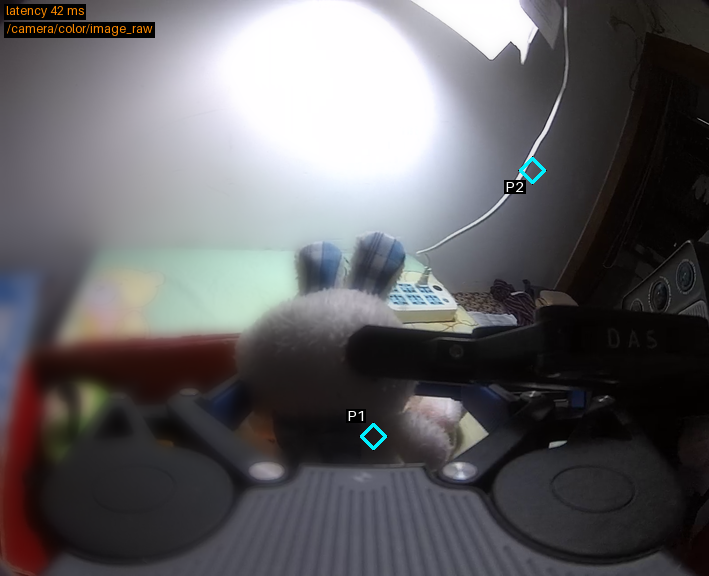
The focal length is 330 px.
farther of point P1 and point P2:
point P2
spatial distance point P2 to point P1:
40 inches
